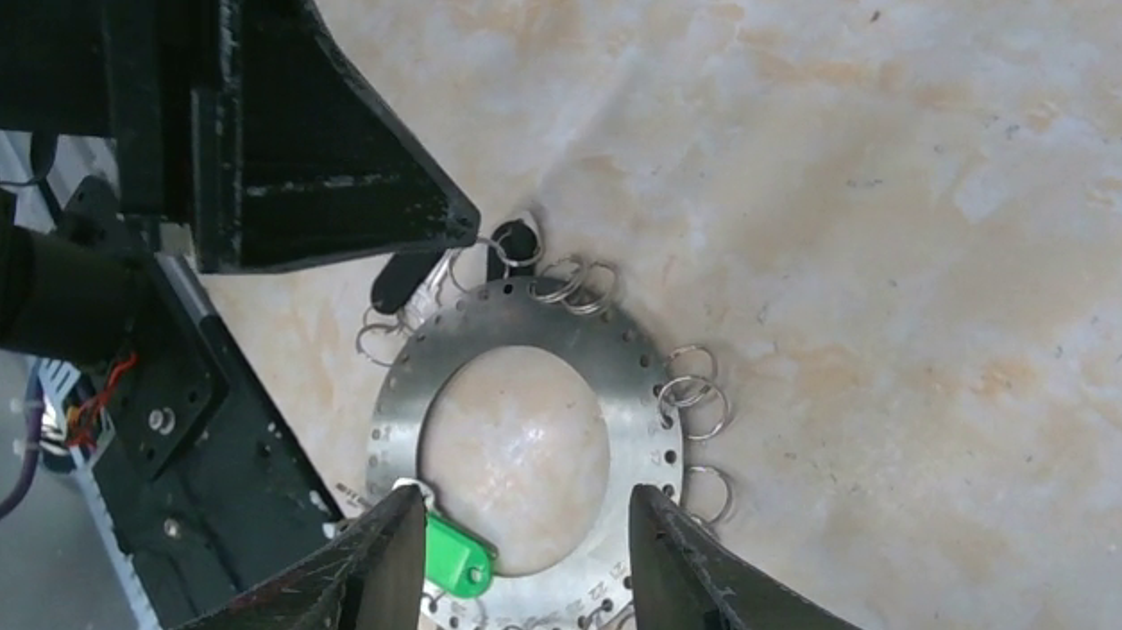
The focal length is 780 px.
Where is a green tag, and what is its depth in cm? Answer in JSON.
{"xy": [460, 570], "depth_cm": 28.6}
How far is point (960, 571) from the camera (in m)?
0.215
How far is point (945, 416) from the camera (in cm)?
22.3
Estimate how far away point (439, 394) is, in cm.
31.6
